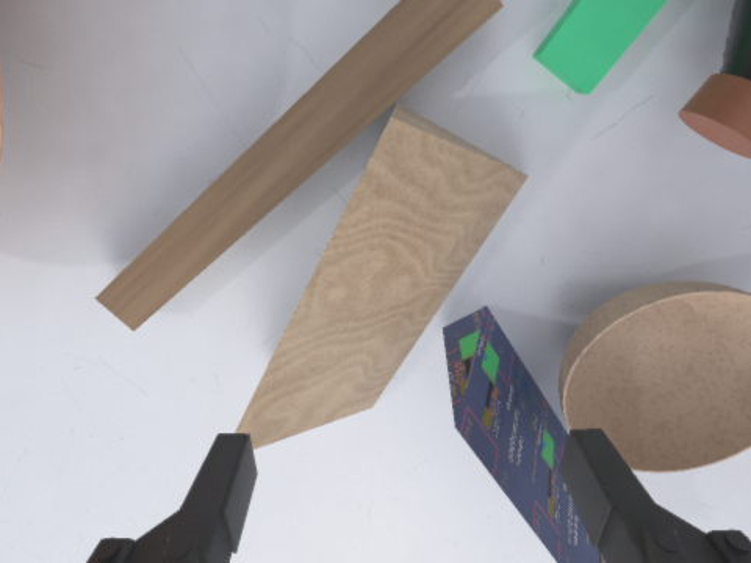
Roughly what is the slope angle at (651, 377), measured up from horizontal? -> Around 2 deg
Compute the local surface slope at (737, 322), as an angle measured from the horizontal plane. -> Around 55 deg
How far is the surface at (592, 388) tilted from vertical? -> Around 44 deg
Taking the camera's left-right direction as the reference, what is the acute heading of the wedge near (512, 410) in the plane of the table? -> Around 56 deg
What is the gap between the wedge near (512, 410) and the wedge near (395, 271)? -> Around 7 millimeters
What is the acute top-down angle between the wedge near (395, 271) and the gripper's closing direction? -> Around 63 deg
